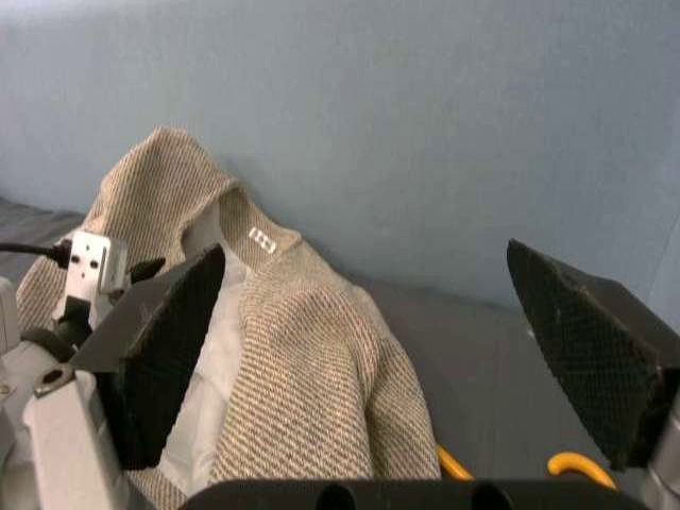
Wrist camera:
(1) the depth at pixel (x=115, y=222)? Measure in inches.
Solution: 18.0
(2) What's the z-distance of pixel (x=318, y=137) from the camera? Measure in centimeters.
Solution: 52.0
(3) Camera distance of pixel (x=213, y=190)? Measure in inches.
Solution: 20.1
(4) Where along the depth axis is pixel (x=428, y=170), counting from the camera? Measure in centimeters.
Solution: 47.3
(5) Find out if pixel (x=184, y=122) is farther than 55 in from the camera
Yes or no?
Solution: no
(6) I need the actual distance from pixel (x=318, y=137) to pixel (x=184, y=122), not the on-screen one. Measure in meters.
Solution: 0.267
